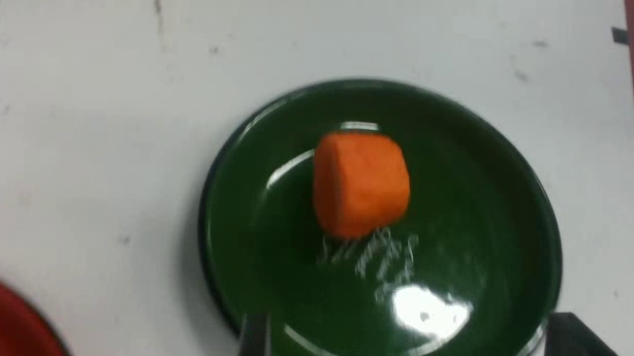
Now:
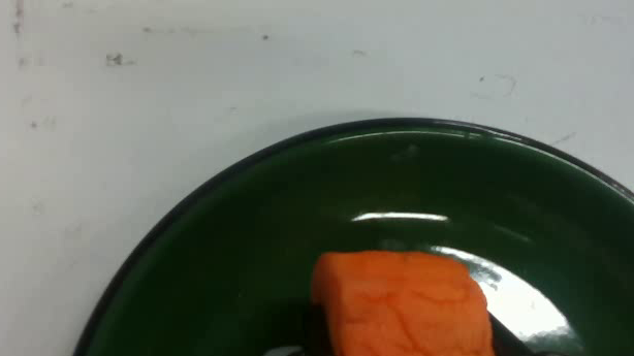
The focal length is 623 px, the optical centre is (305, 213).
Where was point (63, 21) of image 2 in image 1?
[185, 29]
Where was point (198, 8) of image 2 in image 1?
[259, 26]
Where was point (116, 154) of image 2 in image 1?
[215, 96]
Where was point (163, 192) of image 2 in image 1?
[241, 116]
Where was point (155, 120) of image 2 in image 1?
[236, 81]
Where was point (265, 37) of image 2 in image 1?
[296, 42]
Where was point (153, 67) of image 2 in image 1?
[235, 54]
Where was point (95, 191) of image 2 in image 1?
[205, 114]
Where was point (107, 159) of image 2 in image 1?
[211, 99]
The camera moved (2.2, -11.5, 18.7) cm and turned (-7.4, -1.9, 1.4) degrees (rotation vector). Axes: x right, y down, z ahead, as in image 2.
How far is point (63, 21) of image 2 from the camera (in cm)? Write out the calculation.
Match in image 1: (185, 29)
Lens distortion: small
Corrected for the turn = (185, 29) rotated by (7.4, 1.9, -1.4) degrees = (195, -58)
Shift in x = 195 - 63 = 132 px
Pixels from centre = 195 - 305 = -110 px
Depth = (focal length · move right - pixels from centre · move ahead) / shift = (623 · 2.2 - (-110) · 18.7) / 132 = (1370.6 - (-2057)) / 132 = 3427.6 / 132 = 26.0 cm
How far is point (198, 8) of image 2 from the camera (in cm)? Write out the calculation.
Match in image 1: (259, 26)
Lens distortion: small
Corrected for the turn = (259, 26) rotated by (7.4, 1.9, -1.4) degrees = (272, -64)
Shift in x = 272 - 198 = 74 px
Pixels from centre = 272 - 305 = -33 px
Depth = (focal length · move right - pixels from centre · move ahead) / shift = (623 · 2.2 - (-33) · 18.7) / 74 = (1370.6 - (-617.1)) / 74 = 1987.7 / 74 = 26.9 cm
